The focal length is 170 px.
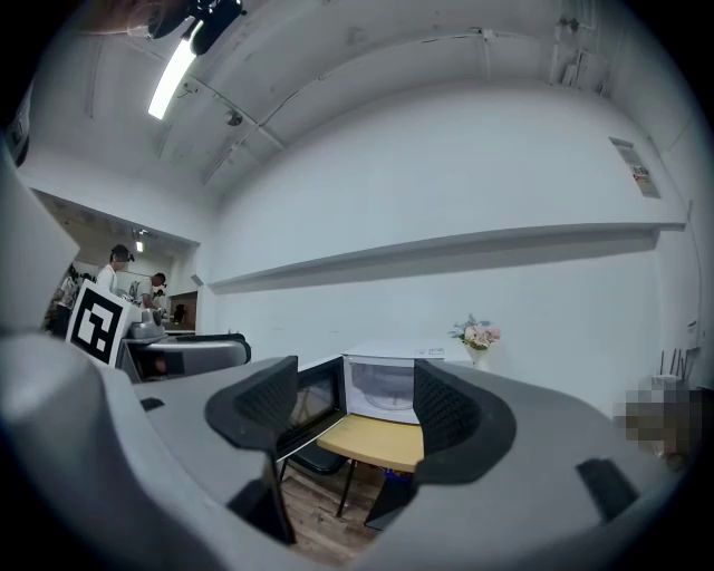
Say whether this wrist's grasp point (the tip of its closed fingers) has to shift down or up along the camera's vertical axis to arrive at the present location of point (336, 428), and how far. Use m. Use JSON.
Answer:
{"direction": "down", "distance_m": 0.449}

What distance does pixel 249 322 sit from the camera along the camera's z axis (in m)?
1.62

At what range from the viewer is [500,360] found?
2.219 feet

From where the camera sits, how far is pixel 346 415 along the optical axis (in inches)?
20.77

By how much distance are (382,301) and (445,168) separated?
889 mm

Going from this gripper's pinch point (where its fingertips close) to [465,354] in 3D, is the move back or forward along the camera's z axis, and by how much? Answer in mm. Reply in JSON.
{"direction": "forward", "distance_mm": 319}

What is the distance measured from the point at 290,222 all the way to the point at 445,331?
1.37 m

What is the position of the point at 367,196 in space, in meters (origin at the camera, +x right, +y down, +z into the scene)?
(0.059, -0.545, 1.011)

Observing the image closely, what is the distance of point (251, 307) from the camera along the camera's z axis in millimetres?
1640

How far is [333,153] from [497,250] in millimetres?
1445

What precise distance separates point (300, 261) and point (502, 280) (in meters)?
1.27

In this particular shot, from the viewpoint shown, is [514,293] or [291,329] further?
[291,329]

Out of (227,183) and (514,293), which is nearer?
(514,293)

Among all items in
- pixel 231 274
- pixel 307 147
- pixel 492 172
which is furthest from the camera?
pixel 231 274

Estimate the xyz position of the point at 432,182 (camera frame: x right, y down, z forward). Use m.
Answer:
(0.423, -0.570, 0.838)

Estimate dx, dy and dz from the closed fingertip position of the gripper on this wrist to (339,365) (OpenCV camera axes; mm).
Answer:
(-58, 239, 443)

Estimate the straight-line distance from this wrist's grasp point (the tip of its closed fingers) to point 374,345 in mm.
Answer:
617

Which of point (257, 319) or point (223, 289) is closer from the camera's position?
point (257, 319)

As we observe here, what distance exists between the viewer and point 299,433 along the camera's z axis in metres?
0.37

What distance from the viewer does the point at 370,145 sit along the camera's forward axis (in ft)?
3.55

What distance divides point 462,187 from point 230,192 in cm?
326.9

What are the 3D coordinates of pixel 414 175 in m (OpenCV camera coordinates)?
(0.338, -0.641, 0.891)

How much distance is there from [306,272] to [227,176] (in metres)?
2.32

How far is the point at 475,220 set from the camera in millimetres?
713

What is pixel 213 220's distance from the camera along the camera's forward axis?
2216 mm

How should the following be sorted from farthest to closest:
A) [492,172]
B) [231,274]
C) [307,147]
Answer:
[231,274] > [307,147] > [492,172]

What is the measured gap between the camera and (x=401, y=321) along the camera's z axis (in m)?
0.95
